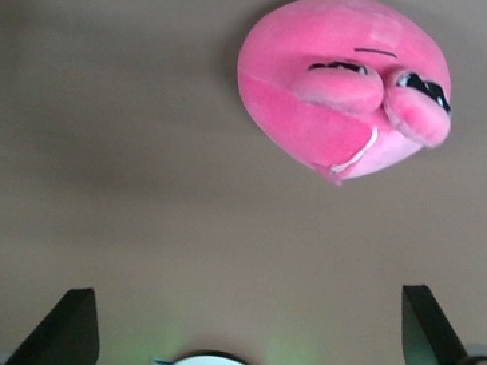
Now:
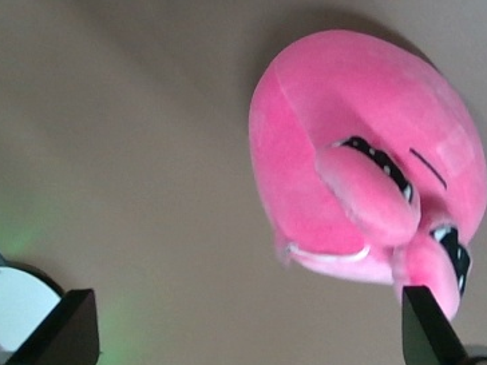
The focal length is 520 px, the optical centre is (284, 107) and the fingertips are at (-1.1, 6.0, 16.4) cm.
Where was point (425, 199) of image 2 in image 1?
[383, 70]
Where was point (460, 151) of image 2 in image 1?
[389, 28]
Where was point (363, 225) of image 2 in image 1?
[346, 106]
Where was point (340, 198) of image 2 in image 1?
[322, 101]
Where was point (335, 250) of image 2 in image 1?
[358, 147]
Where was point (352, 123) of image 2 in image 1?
[306, 61]
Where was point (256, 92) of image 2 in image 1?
[241, 94]
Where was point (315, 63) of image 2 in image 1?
[260, 46]
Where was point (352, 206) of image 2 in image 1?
[331, 99]
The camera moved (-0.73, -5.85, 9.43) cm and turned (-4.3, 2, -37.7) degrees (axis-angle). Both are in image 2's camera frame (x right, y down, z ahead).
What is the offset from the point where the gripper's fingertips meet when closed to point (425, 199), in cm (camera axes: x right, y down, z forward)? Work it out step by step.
Match in image 1: (383, 70)
Lens distortion: small
Without the rotation = (383, 70) rotated by (4.3, -2, 37.7) degrees = (380, 96)
Shift in y = 96 - 199 = -103 px
Pixels from centre = 96 - 107 = -11 px
Depth = (focal length · move down - pixels from centre · move ahead) / shift = (520 · (-5.85) - (-11) · 9.43) / (-103) = (-3042 - (-103.73)) / (-103) = -2938.27 / (-103) = 28.5 cm
Right of the camera = (x - centre x) · depth / focal length = (425 - 284) · 28.5 / 520 = 7.7 cm
Down from the camera = (y - centre y) · depth / focal length = (199 - 107) · 28.5 / 520 = 5.0 cm
From the fingertips = (right, down, depth) - fingertips = (7.7, 5.0, 28.5) - (-1.1, 6.0, 16.4) = (8.8, -1.0, 12.1) cm
Between the fingers? no
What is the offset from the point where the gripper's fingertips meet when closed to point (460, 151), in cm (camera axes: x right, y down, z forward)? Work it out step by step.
Match in image 1: (389, 28)
Lens distortion: small
Without the rotation = (389, 28) rotated by (4.3, -2, 37.7) degrees = (411, 67)
Shift in y = 67 - 151 = -84 px
Pixels from centre = 67 - 107 = -40 px
Depth = (focal length · move down - pixels from centre · move ahead) / shift = (520 · (-5.85) - (-40) · 9.43) / (-84) = (-3042 - (-377.2)) / (-84) = -2664.8 / (-84) = 31.7 cm
Right of the camera = (x - centre x) · depth / focal length = (460 - 284) · 31.7 / 520 = 10.7 cm
Down from the camera = (y - centre y) · depth / focal length = (151 - 107) · 31.7 / 520 = 2.7 cm
From the fingertips = (right, down, depth) - fingertips = (10.7, 2.7, 31.7) - (-1.1, 6.0, 16.4) = (11.8, -3.3, 15.3) cm
Between the fingers? no
